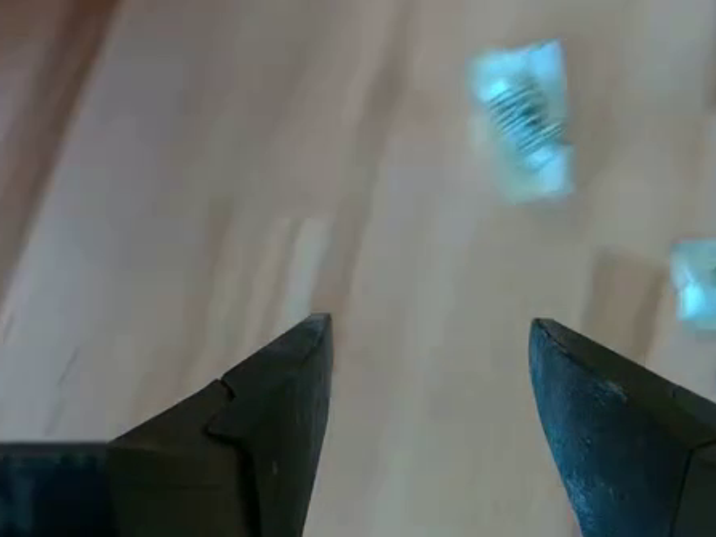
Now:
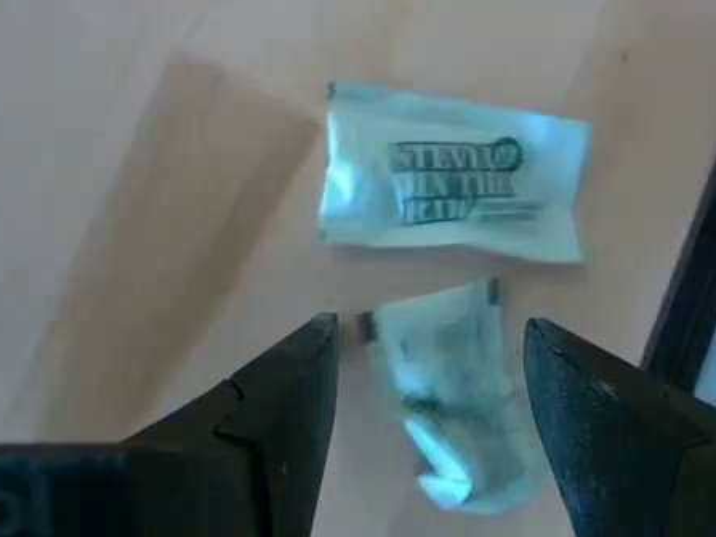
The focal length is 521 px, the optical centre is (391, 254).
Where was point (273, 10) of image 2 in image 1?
[635, 213]
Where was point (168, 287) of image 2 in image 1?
hidden
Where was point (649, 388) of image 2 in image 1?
on the gripper
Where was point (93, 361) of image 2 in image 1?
hidden
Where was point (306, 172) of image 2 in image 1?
[669, 294]
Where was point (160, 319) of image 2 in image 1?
hidden
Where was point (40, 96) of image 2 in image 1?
[547, 282]
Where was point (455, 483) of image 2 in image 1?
out of view
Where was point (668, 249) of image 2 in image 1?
out of view
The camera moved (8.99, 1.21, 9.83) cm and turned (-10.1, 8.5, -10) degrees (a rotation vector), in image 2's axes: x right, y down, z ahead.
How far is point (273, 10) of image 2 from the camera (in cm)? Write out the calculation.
Match in image 1: (635, 213)
Lens distortion: small
Corrected for the turn = (635, 213) rotated by (10.1, -8.5, 10) degrees = (562, 159)
Shift in x = 562 - 273 = 289 px
Pixels from centre = 562 - 391 = 171 px
Depth = (focal length × move right - pixels from centre × move ahead) / shift = (521 × 8.99 - 171 × 9.83) / 289 = (4683.79 - 1680.93) / 289 = 3002.86 / 289 = 10.4 cm
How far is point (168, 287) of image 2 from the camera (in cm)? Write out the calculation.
Match in image 1: hidden, so can't triangulate
Depth ≈ 10.0 cm
